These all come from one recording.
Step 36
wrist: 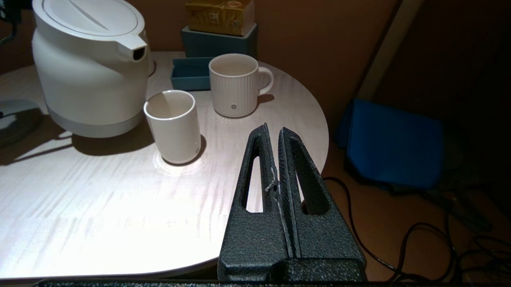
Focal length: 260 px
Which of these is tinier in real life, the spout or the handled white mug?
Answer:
the spout
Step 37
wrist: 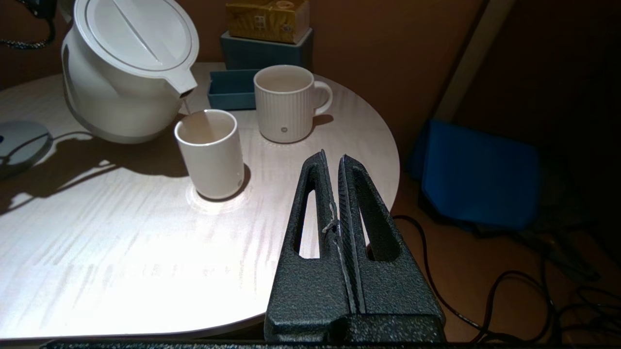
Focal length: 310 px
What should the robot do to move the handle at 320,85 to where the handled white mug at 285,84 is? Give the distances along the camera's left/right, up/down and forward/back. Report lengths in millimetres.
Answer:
56 mm to the left, 10 mm up, 28 mm forward
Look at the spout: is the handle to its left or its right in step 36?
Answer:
right
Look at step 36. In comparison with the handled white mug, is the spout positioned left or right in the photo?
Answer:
left
